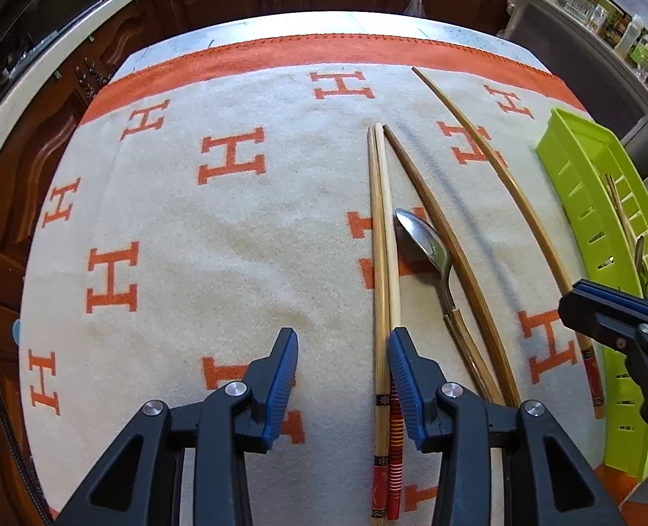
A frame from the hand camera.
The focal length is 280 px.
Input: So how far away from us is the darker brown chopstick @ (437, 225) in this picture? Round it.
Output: about 6 inches
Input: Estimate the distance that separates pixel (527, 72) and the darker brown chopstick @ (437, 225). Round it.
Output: about 13 inches
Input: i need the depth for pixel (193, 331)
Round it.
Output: about 5 inches
